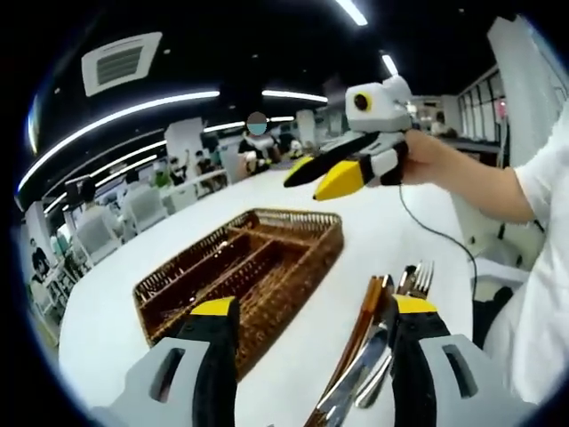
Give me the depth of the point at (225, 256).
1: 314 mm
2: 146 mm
1: 314 mm
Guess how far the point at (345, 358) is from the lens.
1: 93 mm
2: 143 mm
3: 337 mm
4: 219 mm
2: 143 mm
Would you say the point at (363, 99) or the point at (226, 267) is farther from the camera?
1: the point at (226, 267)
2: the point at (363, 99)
1: the point at (226, 267)
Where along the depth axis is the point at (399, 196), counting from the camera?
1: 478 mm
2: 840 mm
1: 478 mm
